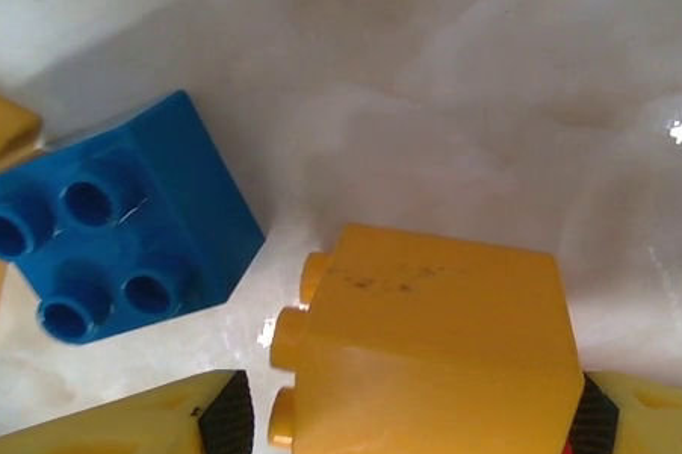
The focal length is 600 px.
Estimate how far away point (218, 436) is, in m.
0.079
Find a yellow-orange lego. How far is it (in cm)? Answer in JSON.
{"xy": [430, 353], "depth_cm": 8.0}
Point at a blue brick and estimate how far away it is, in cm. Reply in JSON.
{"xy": [127, 227], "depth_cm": 8.8}
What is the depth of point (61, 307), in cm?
9.4
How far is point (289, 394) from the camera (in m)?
0.090
